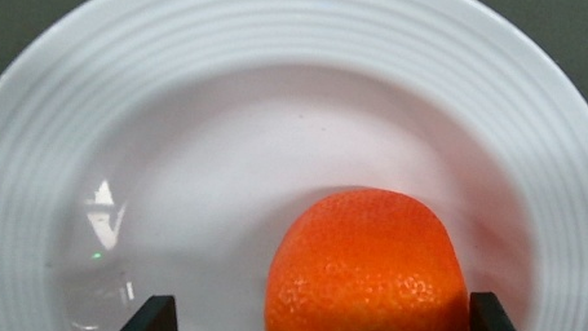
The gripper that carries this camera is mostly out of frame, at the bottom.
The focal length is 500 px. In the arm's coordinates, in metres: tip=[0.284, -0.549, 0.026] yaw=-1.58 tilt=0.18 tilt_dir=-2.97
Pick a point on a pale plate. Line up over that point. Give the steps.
Pale plate: at (300, 14)
Going straight down, the gripper lands at: (325, 326)
Error right in the picture ≈ -0.004 m
Error up in the picture ≈ 0.099 m
Picture right, in the arm's axes = (cos(yaw), sin(yaw)) = (cos(-1.58), sin(-1.58)) = (-0.009, -1.000)
Picture up, in the arm's axes = (-sin(yaw), cos(yaw)) = (1.000, -0.009)
Move = error right × picture right + error up × picture up = -0.004 × (-0.009, -1.000) + 0.099 × (1.000, -0.009) = (0.099, 0.003) m
Goal = tip + move = (0.284, -0.549) + (0.099, 0.003) = (0.383, -0.546) m
Length of the move = √(0.099² + 0.003²) = 0.099 m
Already lined up (within 0.02 m)? 0.099 ≥ 0.02, so no
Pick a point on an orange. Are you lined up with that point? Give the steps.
Orange: at (366, 320)
Going straight down, the gripper lands at: (325, 326)
Error right in the picture ≈ 0.013 m
Error up in the picture ≈ 0.021 m
Picture right, in the arm's axes = (cos(yaw), sin(yaw)) = (cos(-1.58), sin(-1.58)) = (-0.009, -1.000)
Picture up, in the arm's axes = (-sin(yaw), cos(yaw)) = (1.000, -0.009)
Move = error right × picture right + error up × picture up = 0.013 × (-0.009, -1.000) + 0.021 × (1.000, -0.009) = (0.021, -0.013) m
Goal = tip + move = (0.284, -0.549) + (0.021, -0.013) = (0.305, -0.562) m
Length of the move = √(0.021² + (-0.013)²) = 0.025 m
Lined up (within 0.02 m)? 0.025 ≥ 0.02, so no
